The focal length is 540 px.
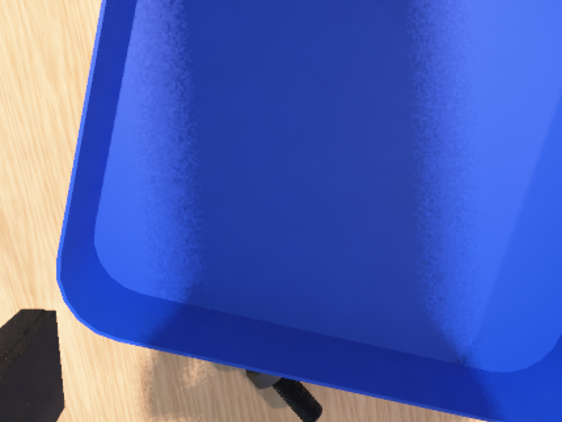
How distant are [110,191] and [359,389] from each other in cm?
18.8

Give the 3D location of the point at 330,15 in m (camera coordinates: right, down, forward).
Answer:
(0.029, -0.115, 0.308)

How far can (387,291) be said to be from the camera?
355mm

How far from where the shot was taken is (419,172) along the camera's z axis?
0.334 m

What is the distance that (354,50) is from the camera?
0.313 m

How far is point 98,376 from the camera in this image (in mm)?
370

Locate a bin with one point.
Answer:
(377, 135)

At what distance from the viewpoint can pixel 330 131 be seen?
1.070ft

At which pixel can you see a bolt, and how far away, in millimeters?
[290,395], 352 millimeters

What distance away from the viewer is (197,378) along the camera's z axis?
0.372 meters

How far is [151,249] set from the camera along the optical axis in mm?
343

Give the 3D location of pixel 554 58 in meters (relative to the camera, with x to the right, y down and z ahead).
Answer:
(0.164, -0.091, 0.318)

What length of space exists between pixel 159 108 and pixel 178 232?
7.9cm

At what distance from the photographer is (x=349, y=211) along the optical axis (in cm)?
34.0
